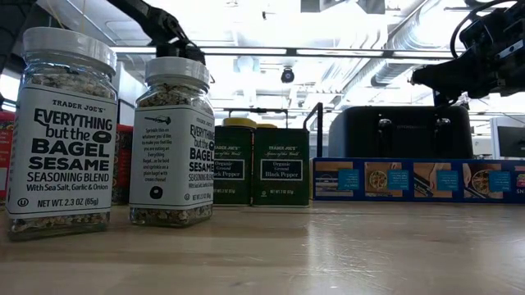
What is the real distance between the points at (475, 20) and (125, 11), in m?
0.661
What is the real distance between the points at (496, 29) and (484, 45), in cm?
2.5
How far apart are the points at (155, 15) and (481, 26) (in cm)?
62.3
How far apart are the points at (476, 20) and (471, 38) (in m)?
0.025
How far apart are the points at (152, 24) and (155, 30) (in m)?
0.020
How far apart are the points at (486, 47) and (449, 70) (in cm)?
6.8
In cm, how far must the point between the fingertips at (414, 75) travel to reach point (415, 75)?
0.4
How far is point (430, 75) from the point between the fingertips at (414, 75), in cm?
1.9
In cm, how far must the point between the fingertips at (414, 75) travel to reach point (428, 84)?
2.5
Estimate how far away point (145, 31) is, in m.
0.654
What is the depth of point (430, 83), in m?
0.388
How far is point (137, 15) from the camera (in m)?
0.608
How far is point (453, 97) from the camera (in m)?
0.402
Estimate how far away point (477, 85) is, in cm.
35.3
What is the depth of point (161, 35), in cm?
65.6
